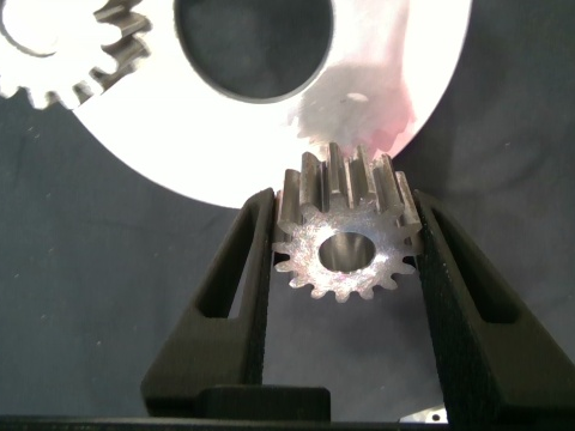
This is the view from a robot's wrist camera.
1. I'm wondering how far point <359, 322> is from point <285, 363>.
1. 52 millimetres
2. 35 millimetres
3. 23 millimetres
1
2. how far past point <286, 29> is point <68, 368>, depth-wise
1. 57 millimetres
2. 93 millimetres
2
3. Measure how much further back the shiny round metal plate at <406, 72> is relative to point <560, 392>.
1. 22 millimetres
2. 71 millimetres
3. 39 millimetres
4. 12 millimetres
2
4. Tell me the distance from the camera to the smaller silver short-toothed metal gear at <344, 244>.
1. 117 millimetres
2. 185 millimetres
1
